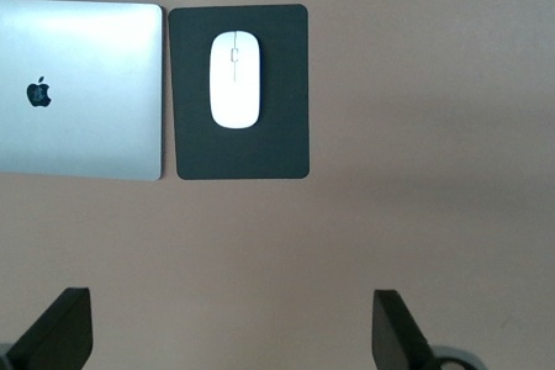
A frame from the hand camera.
Operator: What's the distance from the claw tips to the mouse?
Robot: 41.5 centimeters
